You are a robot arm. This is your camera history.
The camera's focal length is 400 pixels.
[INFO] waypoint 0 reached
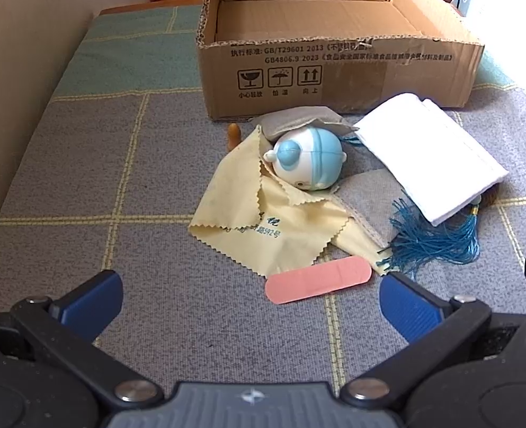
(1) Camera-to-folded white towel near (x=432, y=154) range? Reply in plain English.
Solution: From where the picture was taken, the folded white towel near (x=432, y=154) is about 26.0 centimetres away.
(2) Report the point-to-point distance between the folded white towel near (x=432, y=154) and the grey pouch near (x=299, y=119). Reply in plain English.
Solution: The estimated distance from the grey pouch near (x=299, y=119) to the folded white towel near (x=432, y=154) is 10.0 centimetres.
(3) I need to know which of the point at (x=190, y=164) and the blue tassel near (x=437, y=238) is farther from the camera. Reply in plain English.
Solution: Between the point at (x=190, y=164) and the blue tassel near (x=437, y=238), the object deeper in the scene is the point at (x=190, y=164).
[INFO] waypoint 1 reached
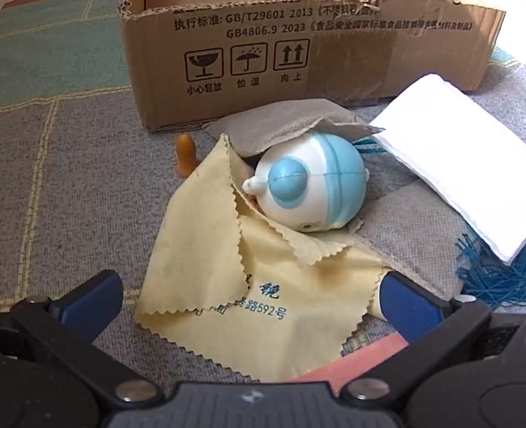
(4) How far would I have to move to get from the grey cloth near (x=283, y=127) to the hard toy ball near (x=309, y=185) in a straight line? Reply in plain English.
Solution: Measured in 3D, the distance from the grey cloth near (x=283, y=127) to the hard toy ball near (x=309, y=185) is 2.9 centimetres.
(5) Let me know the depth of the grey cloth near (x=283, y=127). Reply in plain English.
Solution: The z-distance from the camera to the grey cloth near (x=283, y=127) is 16.7 centimetres.
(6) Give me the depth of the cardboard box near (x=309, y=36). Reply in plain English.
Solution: The distance between the lens and the cardboard box near (x=309, y=36) is 19.7 centimetres.
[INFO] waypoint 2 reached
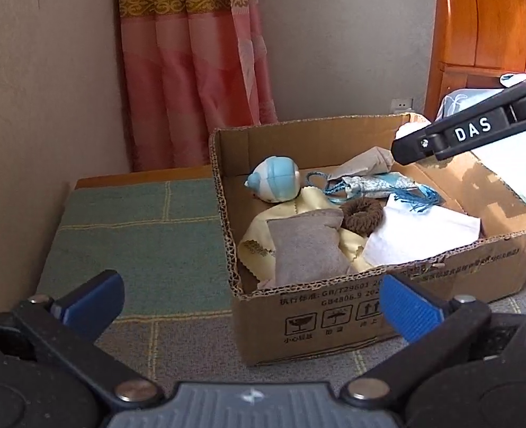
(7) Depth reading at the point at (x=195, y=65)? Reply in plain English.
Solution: Looking through the camera, the point at (x=195, y=65) is about 77.5 centimetres away.
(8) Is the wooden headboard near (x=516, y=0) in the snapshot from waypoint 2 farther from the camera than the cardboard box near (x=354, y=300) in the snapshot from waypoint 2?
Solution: yep
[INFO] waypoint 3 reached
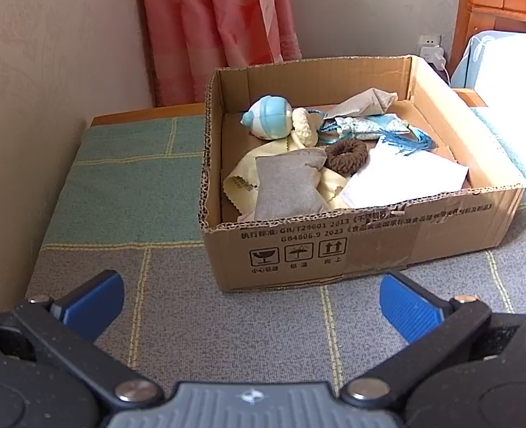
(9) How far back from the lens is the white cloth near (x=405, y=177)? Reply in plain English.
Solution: From the lens, the white cloth near (x=405, y=177) is about 34.5 centimetres away.
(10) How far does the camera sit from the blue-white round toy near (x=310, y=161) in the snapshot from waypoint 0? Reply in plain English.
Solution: The camera is separated from the blue-white round toy near (x=310, y=161) in the snapshot from waypoint 0 by 25.9 centimetres.
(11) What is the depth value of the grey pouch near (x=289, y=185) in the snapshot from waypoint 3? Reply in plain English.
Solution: The grey pouch near (x=289, y=185) in the snapshot from waypoint 3 has a depth from the camera of 32.9 centimetres.
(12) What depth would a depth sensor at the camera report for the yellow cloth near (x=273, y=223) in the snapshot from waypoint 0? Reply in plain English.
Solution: The camera is separated from the yellow cloth near (x=273, y=223) in the snapshot from waypoint 0 by 27.1 centimetres.
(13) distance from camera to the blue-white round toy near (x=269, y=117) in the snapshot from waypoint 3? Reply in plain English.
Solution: The range from the camera to the blue-white round toy near (x=269, y=117) in the snapshot from waypoint 3 is 38.6 centimetres.
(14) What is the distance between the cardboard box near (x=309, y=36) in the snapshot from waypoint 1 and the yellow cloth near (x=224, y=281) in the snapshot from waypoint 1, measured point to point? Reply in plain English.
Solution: The distance of the cardboard box near (x=309, y=36) in the snapshot from waypoint 1 from the yellow cloth near (x=224, y=281) in the snapshot from waypoint 1 is about 13.4 centimetres.
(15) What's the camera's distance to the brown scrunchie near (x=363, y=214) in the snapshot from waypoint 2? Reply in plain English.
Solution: Judging by eye, the brown scrunchie near (x=363, y=214) in the snapshot from waypoint 2 is 34.7 centimetres from the camera.
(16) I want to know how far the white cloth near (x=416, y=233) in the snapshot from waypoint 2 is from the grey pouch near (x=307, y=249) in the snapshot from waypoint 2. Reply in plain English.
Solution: The 3D distance between the white cloth near (x=416, y=233) in the snapshot from waypoint 2 and the grey pouch near (x=307, y=249) in the snapshot from waypoint 2 comes to 10.8 centimetres.
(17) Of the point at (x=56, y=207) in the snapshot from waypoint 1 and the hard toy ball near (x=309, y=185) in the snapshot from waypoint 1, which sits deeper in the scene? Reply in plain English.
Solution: In terms of distance to the camera, between the point at (x=56, y=207) in the snapshot from waypoint 1 and the hard toy ball near (x=309, y=185) in the snapshot from waypoint 1 the larger belongs to the point at (x=56, y=207) in the snapshot from waypoint 1.
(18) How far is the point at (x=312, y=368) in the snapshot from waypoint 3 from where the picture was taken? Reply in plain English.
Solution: The point at (x=312, y=368) in the snapshot from waypoint 3 has a depth from the camera of 26.2 centimetres.
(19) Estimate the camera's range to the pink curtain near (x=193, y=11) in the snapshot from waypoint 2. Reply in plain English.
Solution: The pink curtain near (x=193, y=11) in the snapshot from waypoint 2 sits 71.0 centimetres from the camera.
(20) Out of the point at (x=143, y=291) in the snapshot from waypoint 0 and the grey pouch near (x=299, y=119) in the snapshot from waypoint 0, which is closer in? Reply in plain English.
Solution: Out of the point at (x=143, y=291) in the snapshot from waypoint 0 and the grey pouch near (x=299, y=119) in the snapshot from waypoint 0, closest to the camera is the point at (x=143, y=291) in the snapshot from waypoint 0.
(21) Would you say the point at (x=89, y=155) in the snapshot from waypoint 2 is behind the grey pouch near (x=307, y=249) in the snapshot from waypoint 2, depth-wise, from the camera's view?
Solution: yep
